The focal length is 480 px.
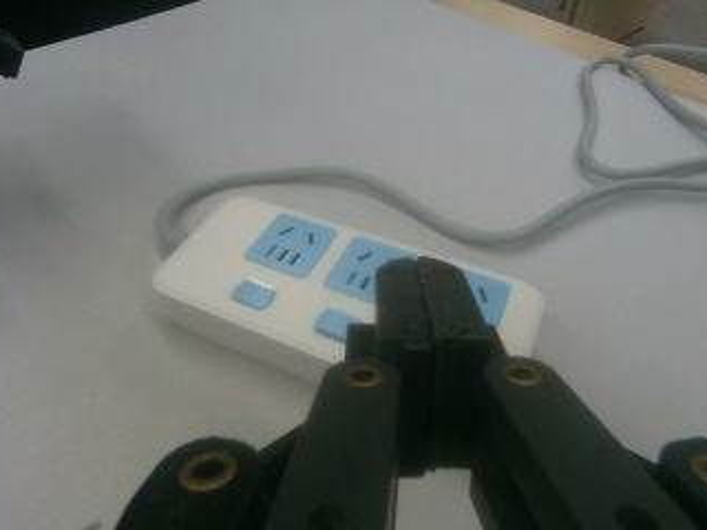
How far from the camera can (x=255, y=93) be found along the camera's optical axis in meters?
0.378

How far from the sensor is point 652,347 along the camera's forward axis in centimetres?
21.6

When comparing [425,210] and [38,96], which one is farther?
[38,96]

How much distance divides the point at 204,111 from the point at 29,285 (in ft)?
0.577

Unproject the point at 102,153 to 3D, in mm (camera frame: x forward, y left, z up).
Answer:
(336, 172, 77)

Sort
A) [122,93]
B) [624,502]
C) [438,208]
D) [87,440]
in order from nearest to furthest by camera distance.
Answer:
[624,502]
[87,440]
[438,208]
[122,93]

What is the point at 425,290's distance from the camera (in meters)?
0.099

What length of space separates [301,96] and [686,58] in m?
0.315

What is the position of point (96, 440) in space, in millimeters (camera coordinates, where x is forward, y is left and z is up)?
(200, 105, -72)

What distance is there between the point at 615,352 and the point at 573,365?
0.073 ft

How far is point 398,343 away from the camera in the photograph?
81mm

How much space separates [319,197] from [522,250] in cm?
12.3

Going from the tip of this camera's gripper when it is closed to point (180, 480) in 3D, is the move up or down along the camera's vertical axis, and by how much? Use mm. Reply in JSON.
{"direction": "down", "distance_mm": 18}

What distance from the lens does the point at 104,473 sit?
7.53 inches

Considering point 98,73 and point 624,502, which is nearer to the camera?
point 624,502

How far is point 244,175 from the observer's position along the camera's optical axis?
30.5 centimetres

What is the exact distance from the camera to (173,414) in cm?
20.6

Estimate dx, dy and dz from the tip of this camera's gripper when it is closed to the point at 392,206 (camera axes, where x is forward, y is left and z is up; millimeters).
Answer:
(174, -10, 41)

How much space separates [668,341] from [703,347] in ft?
0.051

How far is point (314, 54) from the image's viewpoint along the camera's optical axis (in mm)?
419

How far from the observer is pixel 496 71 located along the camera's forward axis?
0.388m

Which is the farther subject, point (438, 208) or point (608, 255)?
point (438, 208)

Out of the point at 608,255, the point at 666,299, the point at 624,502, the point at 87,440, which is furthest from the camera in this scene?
the point at 608,255

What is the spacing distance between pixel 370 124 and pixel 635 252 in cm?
19.2

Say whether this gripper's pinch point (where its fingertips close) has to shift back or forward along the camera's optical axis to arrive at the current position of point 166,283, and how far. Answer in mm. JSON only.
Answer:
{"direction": "forward", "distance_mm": 105}

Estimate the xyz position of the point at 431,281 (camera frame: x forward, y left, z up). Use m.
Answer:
(0.106, -0.018, -0.004)

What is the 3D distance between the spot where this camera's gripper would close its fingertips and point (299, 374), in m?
0.111
